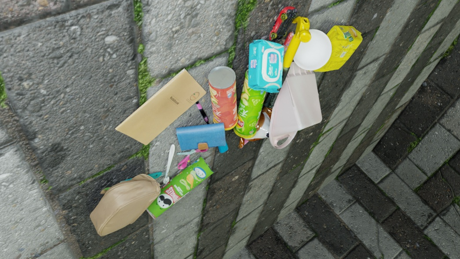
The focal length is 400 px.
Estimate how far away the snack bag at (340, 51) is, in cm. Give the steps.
Edges: (351, 26), (316, 71)
True size across the line of sight ≈ 18.8 cm
Size in the image = √((351 - 316)² + (71 - 26)²) = 57 px
Distance = focal length · true size / size in the image = 400 · 18.8 / 57 = 131.9 cm
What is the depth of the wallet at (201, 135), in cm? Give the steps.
Edges: (178, 141), (225, 136)
True size across the line of sight ≈ 13.3 cm
Size in the image = √((225 - 178)² + (141 - 136)²) = 47 px
Distance = focal length · true size / size in the image = 400 · 13.3 / 47 = 113.2 cm
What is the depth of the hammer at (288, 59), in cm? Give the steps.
Edges: (303, 16), (269, 114)
True size across the line of sight ≈ 28.2 cm
Size in the image = √((303 - 269)² + (114 - 16)²) = 104 px
Distance = focal length · true size / size in the image = 400 · 28.2 / 104 = 108.5 cm
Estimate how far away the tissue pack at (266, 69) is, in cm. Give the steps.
Edges: (266, 40), (266, 91)
True size across the line of sight ≈ 13.4 cm
Size in the image = 91 - 40 = 51 px
Distance = focal length · true size / size in the image = 400 · 13.4 / 51 = 105.1 cm
